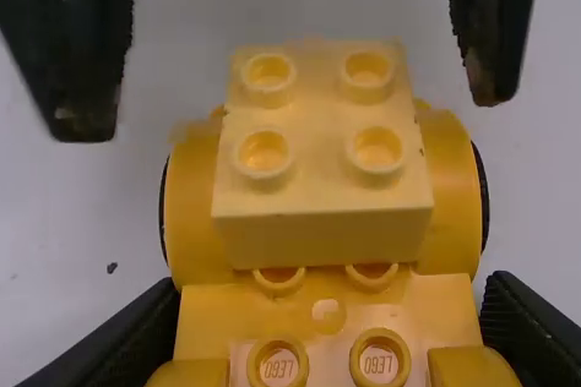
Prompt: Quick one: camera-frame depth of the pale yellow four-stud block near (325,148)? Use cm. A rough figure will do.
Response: I'd say 8 cm.

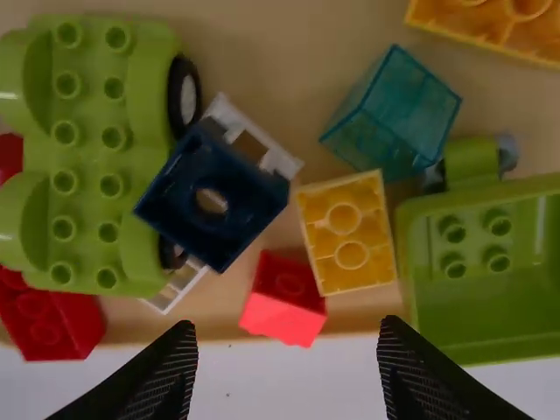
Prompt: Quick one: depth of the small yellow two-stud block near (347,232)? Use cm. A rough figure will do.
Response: I'd say 13 cm.

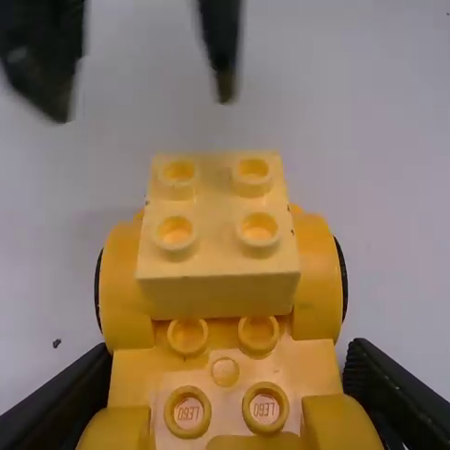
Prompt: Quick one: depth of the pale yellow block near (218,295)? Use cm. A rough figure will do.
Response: I'd say 8 cm.

